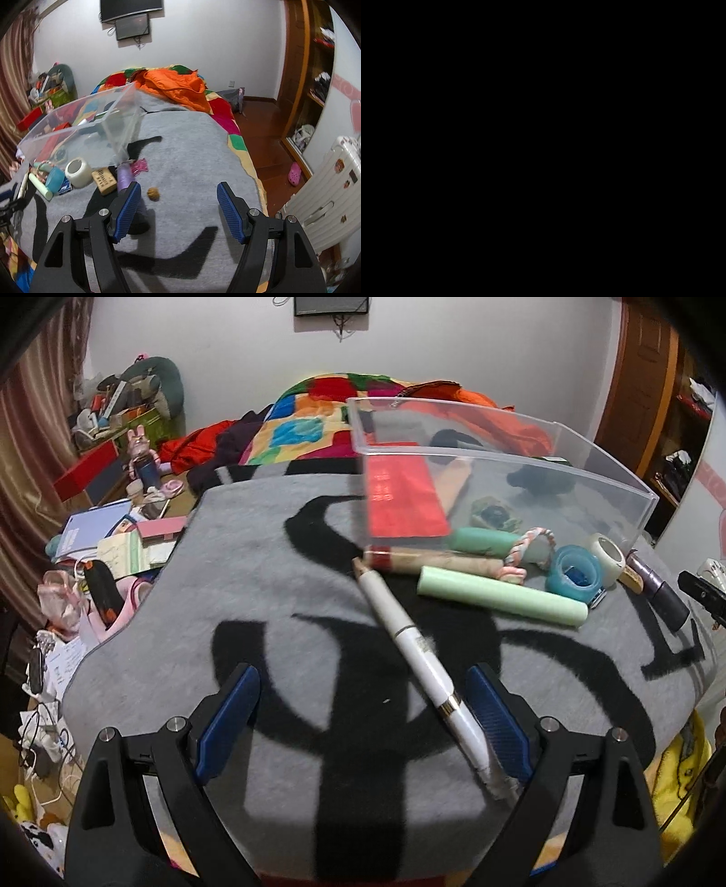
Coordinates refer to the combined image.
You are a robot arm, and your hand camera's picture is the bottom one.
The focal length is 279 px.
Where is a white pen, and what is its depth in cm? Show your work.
Location: (418, 651)
Edges: (422, 689), (448, 673)
Span in the image = sqrt((448 - 422)^2 + (689 - 673)^2) = 31 px
True span ≈ 1.2 cm
Depth = focal length * true span / span in the image = 279 * 1.2 / 31 = 10.8 cm
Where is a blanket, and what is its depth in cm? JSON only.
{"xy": [282, 587], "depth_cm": 15.3}
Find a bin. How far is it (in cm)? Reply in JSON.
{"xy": [499, 447], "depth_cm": 25.4}
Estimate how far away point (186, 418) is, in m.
1.295
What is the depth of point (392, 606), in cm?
13.3
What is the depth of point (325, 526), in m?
0.191
